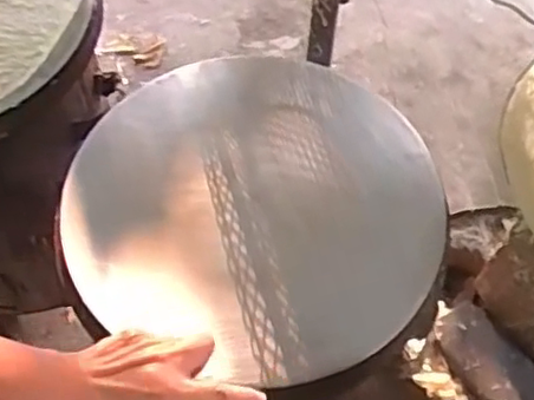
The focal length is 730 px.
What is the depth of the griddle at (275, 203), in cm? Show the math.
Opposite edges: (58, 222), (447, 222)
Real size ~ 41.1 cm
Size in pixels = 447 - 58 = 389 px
Distance from the camera = focal length * real size / size in pixels = 730 * 41.1 / 389 = 77.1 cm
